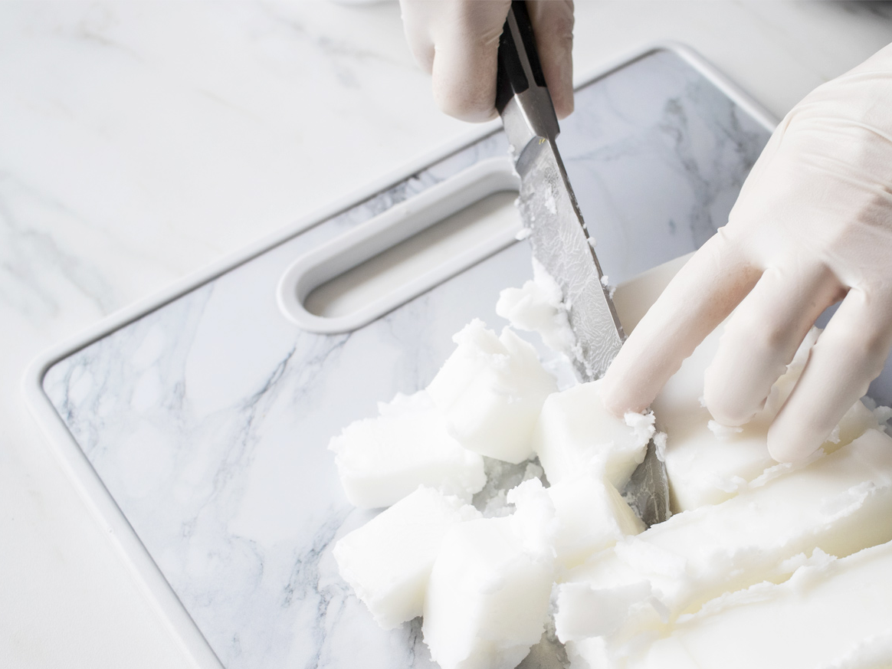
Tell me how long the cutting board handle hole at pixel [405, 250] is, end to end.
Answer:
10.6cm
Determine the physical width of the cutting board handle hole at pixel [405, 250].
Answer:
3.5cm
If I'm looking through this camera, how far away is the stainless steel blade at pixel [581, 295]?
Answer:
34.8cm
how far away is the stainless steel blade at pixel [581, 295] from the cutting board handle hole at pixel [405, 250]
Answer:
10.4cm
